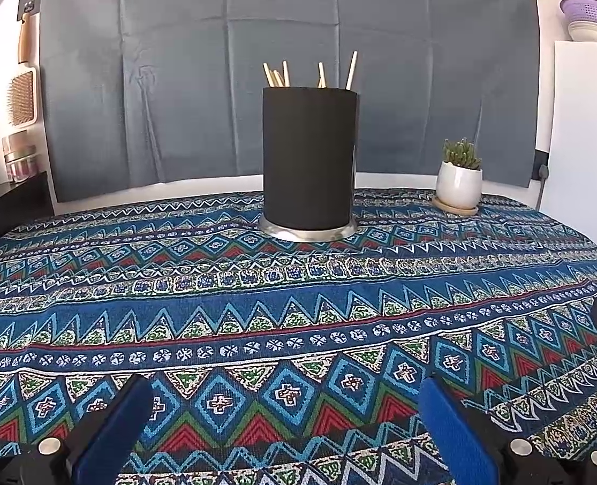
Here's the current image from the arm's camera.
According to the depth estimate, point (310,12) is 0.514m from the camera.
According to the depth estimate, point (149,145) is 0.558m from the camera.
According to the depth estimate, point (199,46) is 0.503m from the camera.
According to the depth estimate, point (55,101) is 0.473m from the camera.
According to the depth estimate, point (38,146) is 0.492m from the camera.
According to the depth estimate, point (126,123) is 0.531m from the camera.
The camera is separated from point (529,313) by 0.238m.
